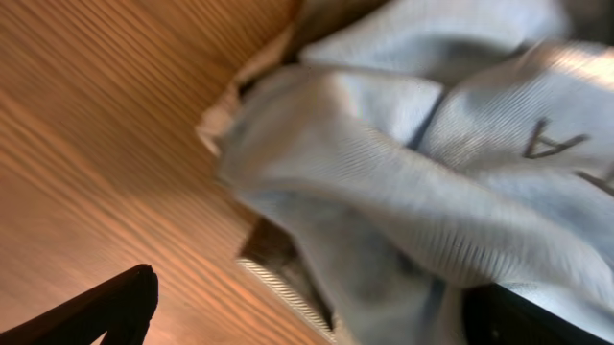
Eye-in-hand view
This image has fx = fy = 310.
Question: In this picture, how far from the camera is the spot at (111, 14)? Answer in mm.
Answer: 210 millimeters

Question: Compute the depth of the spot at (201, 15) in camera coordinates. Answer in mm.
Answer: 221 millimeters

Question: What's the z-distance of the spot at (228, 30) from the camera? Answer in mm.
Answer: 226 millimeters

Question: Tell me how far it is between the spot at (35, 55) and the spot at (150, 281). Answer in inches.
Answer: 8.1 inches

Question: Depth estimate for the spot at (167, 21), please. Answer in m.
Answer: 0.217 meters

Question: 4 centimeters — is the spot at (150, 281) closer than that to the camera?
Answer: no

